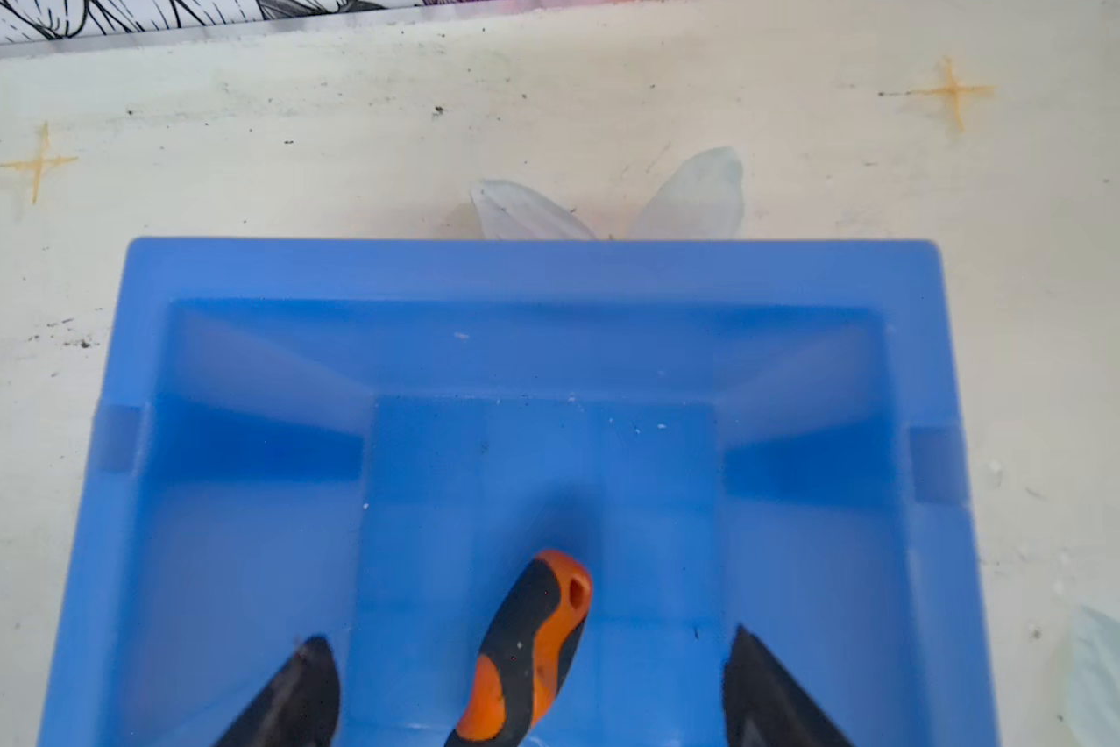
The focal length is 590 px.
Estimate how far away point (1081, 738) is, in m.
0.180
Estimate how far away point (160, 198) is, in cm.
23.9
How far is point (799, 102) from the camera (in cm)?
23.1
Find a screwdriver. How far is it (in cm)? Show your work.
Position in the image: (530, 642)
Edges: (473, 685), (542, 715)
Apparent size = sqrt((542 - 473)**2 + (715 - 685)**2) = 75 px
Real size ~ 2.1 cm
Depth = focal length * real size / apparent size = 590 * 2.1 / 75 = 16.5 cm
